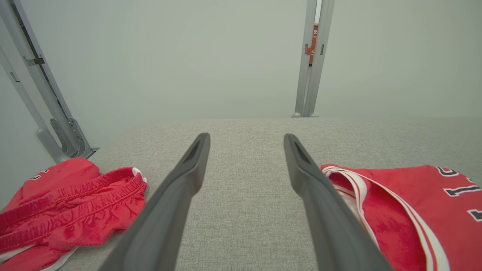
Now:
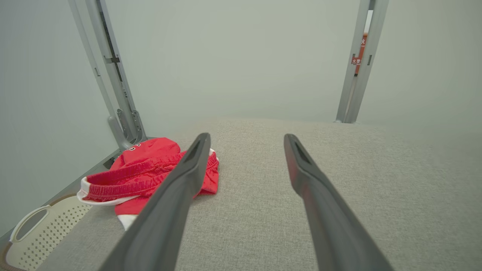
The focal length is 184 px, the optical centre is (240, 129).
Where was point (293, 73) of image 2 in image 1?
[247, 66]
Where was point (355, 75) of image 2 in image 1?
[310, 65]
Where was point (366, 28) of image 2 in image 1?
[316, 19]
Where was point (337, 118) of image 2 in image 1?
[296, 110]
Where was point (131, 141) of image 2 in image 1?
[73, 155]
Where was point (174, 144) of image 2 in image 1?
[89, 166]
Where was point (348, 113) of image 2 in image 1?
[306, 104]
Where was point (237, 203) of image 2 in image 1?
hidden
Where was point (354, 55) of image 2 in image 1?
[307, 45]
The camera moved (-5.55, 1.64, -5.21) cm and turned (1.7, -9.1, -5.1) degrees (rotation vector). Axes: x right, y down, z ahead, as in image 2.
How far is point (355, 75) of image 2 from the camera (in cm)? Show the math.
In image 1: (310, 65)
Lens distortion: small
Without the rotation = (310, 65) rotated by (-1.7, 9.1, 5.1) degrees = (351, 74)
Disparity in x = 351 - 355 = -4 px, too small to triangulate
Estimated depth: about 67.4 cm
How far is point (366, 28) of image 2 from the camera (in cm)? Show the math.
In image 1: (316, 19)
Lens distortion: small
Without the rotation = (316, 19) rotated by (-1.7, 9.1, 5.1) degrees = (361, 26)
Disparity in x = 361 - 366 = -5 px, too small to triangulate
Estimated depth: about 59.8 cm
